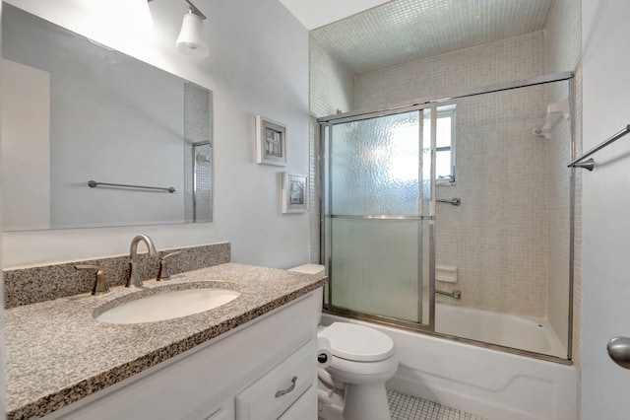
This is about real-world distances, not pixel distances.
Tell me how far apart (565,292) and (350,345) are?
1260 mm

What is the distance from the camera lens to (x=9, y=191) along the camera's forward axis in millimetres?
833

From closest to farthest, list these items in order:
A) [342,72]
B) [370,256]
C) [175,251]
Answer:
[175,251] < [370,256] < [342,72]

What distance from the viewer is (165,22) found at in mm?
1229

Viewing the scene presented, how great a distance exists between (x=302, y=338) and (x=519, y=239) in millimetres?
2111

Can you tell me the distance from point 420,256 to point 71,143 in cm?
184

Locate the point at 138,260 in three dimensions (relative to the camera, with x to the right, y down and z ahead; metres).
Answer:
(-0.66, 0.19, 1.09)

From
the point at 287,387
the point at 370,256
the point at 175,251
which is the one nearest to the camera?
the point at 287,387

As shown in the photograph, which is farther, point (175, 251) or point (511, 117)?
point (511, 117)

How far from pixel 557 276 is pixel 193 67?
8.01ft

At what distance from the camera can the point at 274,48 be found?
1.88 m

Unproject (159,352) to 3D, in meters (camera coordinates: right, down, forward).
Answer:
(-0.30, 0.27, 0.57)

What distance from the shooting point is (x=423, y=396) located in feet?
5.92

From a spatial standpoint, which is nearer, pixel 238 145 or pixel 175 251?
pixel 175 251

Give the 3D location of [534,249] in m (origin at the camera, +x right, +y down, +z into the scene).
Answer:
(1.69, 0.31, 2.26)

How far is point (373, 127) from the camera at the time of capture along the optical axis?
212 cm

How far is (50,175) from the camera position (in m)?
0.92

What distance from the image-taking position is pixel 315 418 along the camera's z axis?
106 centimetres

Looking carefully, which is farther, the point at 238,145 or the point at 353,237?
the point at 353,237

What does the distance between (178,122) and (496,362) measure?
2.06 metres

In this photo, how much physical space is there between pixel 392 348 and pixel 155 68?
1.68 m

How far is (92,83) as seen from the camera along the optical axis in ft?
3.35

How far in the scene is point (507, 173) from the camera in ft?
7.71
